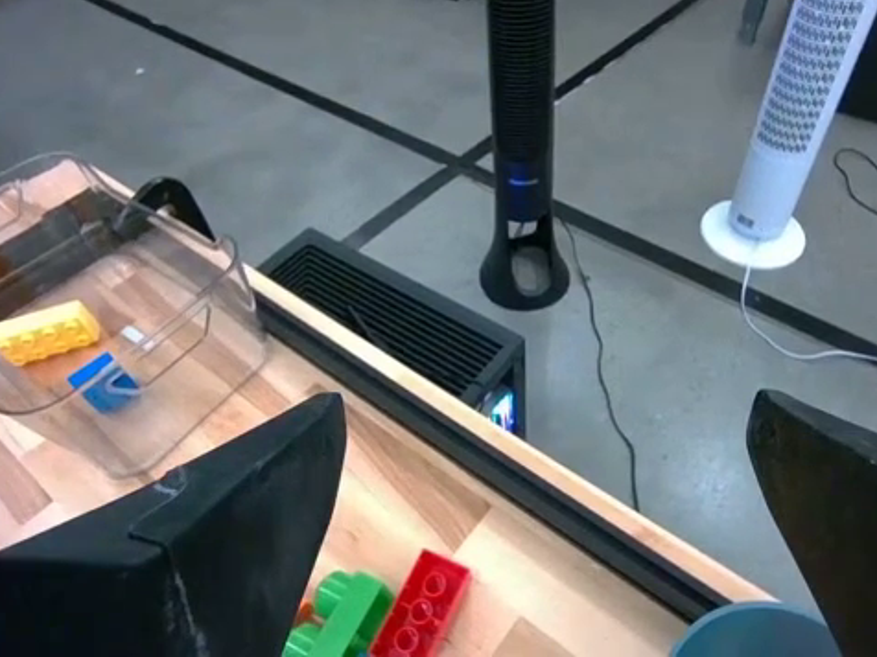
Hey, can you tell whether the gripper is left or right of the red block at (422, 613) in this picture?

Right

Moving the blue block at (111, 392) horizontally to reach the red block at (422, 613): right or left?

Right

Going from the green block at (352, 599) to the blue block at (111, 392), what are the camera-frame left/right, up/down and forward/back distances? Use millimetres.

Left by 154 mm, up by 112 mm and forward by 28 mm

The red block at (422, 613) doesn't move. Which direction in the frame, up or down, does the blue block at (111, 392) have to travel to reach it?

Down

